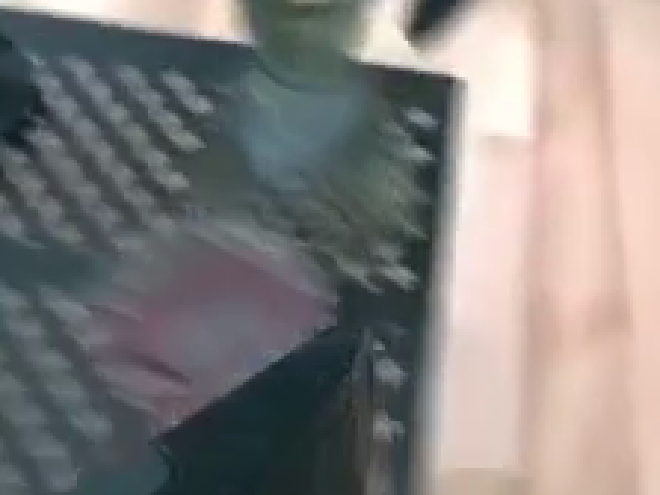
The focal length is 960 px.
[request] How much farther into the scene does the spot at pixel column 28, row 28 lie than the spot at pixel column 208, row 280?
A. 55 millimeters B. 27 millimeters
[reply] A
[request] From the camera, how far is the spot at pixel column 412, row 398?
A. 99 millimeters B. 260 millimeters C. 62 millimeters D. 161 millimeters
[reply] B
[request] What's the depth to the spot at pixel column 116, row 318?
A. 274 millimeters B. 181 millimeters
[reply] A
[request] Need depth of the spot at pixel column 383, row 371 from the camera.
A. 265 millimeters B. 166 millimeters C. 424 millimeters D. 679 millimeters
[reply] A
[request] I need to know if the spot at pixel column 392, row 324 is closer than 200 millimeters to the camera.
A. Yes B. No
[reply] B
[request] need distance the spot at pixel column 392, row 324 to the spot at pixel column 28, row 28
A. 240 millimeters B. 356 millimeters C. 162 millimeters
[reply] C
